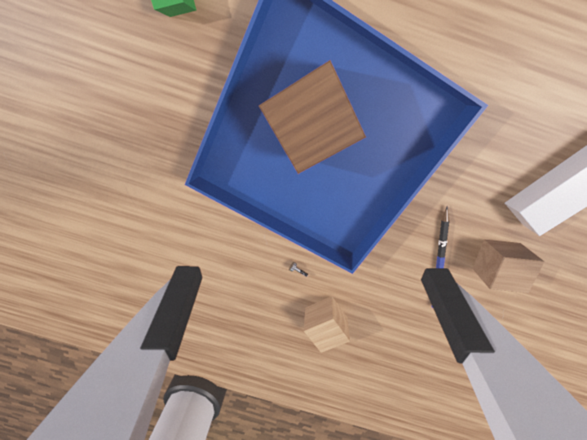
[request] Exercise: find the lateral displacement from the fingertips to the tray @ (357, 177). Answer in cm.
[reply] right 5.5 centimetres
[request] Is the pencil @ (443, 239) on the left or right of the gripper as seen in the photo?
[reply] right
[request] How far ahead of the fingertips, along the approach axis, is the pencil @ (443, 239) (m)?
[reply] 0.146 metres
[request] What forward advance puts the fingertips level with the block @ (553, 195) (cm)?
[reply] 13.7 centimetres
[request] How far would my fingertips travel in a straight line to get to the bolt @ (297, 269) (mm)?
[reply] 217 millimetres
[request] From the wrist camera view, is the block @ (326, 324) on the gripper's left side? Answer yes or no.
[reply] no
